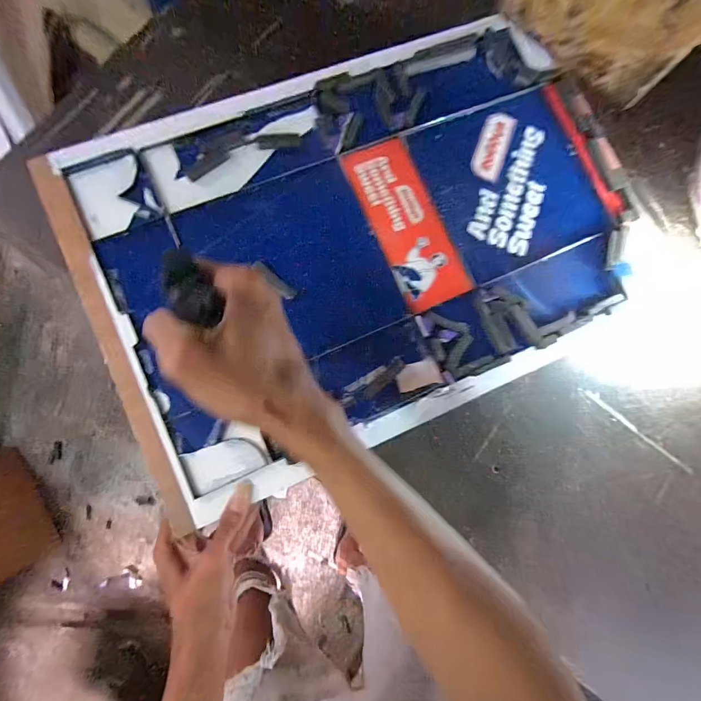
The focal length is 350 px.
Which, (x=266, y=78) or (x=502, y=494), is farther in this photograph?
(x=266, y=78)

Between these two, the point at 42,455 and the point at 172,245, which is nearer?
the point at 172,245

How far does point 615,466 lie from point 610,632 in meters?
0.18

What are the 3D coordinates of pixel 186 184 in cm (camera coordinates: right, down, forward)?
(-17.8, -17.8, 38.1)

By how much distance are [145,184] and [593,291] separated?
0.52m

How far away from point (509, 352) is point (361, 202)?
0.23m

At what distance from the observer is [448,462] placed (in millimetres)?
391

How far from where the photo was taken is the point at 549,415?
0.42 m

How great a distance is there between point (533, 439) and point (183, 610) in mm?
391

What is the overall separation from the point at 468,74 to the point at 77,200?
466mm

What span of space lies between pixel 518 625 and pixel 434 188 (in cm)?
41.8

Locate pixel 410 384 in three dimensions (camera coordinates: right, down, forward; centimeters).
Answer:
(6.3, 3.7, 37.8)

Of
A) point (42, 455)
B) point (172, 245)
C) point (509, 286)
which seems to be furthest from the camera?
point (42, 455)

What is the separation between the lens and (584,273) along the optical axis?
17.15 inches

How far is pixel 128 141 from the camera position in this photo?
38.2cm

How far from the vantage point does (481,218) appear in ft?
1.41

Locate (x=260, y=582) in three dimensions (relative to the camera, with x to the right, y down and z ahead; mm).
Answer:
(-152, 390, 558)

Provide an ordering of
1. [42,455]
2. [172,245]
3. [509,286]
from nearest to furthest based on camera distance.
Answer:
[172,245], [509,286], [42,455]

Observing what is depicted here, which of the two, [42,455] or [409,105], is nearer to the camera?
[409,105]

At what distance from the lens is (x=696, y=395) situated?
1.492 feet

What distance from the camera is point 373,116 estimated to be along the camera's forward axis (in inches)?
16.66

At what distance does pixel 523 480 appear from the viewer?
1.322 ft

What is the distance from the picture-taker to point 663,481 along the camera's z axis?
42.2 cm
